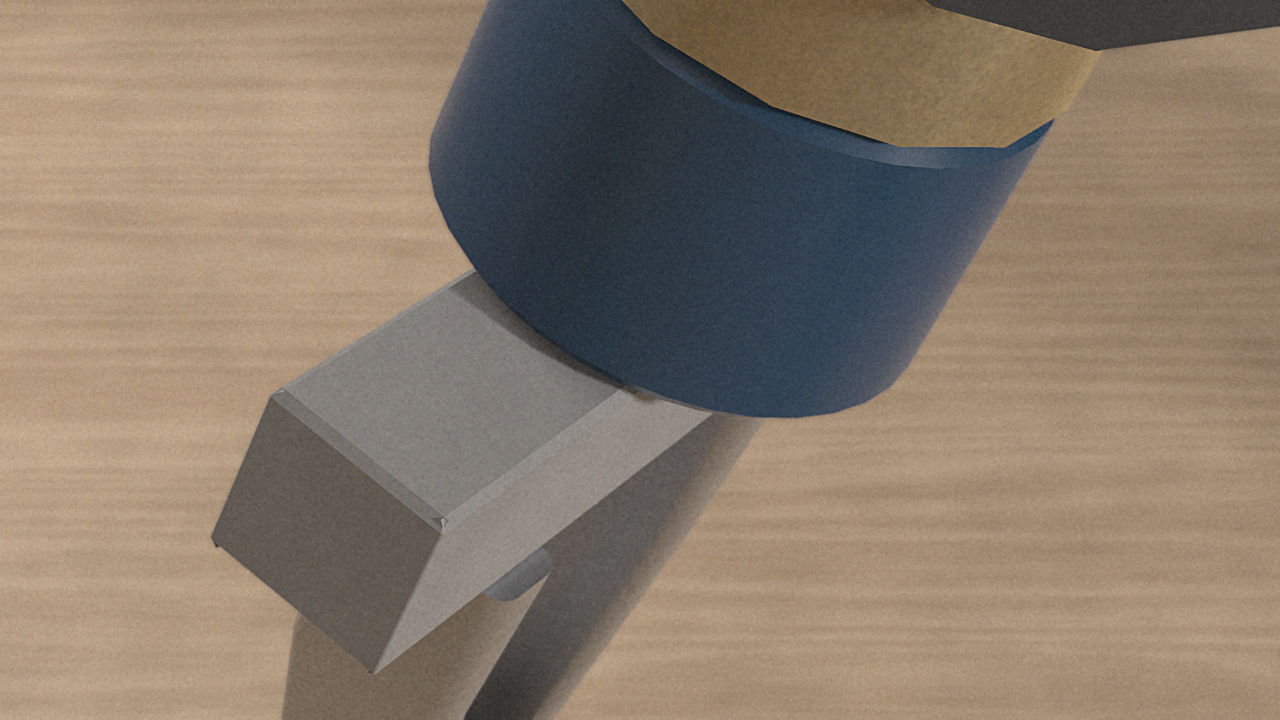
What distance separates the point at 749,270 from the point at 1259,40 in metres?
0.442

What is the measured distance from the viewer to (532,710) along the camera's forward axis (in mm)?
454

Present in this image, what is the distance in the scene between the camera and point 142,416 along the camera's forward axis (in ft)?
2.210

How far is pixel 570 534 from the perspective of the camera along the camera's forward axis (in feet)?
1.464

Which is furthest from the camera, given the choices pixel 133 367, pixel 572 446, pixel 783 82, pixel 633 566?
pixel 133 367

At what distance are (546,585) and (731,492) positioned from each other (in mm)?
207

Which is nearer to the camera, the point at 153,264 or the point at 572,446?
the point at 572,446

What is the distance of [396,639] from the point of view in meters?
0.346

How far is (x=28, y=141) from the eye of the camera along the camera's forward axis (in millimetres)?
742

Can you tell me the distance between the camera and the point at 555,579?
448 mm

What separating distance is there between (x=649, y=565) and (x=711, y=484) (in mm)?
17

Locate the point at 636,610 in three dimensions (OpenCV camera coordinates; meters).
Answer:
(-0.001, 0.052, 0.630)

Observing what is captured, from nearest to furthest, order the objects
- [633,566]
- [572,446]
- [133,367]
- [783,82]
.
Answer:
[783,82], [572,446], [633,566], [133,367]

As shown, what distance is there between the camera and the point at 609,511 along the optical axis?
443 mm

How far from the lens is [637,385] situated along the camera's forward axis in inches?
14.14

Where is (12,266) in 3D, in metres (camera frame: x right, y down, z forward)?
(-0.146, -0.022, 0.710)

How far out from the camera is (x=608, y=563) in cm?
44.4

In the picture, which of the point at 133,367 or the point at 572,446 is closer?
the point at 572,446

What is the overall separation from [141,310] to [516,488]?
366mm

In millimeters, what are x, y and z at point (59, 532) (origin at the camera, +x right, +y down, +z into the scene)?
(-123, 37, 649)

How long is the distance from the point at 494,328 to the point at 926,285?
0.051 meters

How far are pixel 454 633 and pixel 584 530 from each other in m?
0.066
